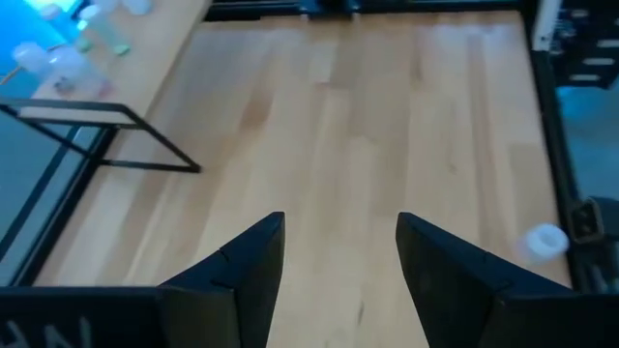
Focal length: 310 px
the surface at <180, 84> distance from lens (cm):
61.6
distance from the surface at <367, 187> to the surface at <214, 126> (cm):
29.1
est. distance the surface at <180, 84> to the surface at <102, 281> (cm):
37.7
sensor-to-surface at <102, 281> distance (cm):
44.7
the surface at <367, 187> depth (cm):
45.3
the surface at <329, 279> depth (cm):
40.1
